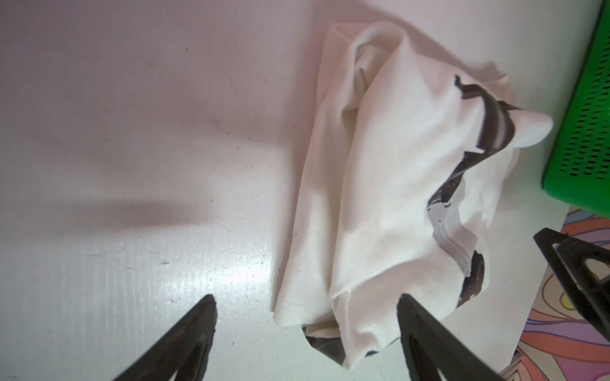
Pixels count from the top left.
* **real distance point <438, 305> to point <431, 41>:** 0.203 m
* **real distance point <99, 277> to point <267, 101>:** 0.123 m
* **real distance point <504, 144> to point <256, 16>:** 0.187 m
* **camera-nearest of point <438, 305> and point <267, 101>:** point <267, 101>
